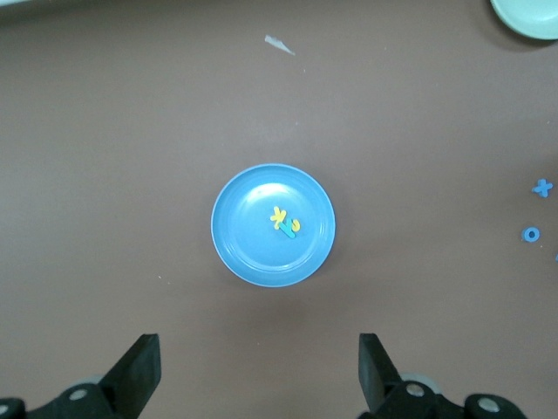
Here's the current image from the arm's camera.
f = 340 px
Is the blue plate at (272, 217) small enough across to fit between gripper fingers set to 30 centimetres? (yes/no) Yes.
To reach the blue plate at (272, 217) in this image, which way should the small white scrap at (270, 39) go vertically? down
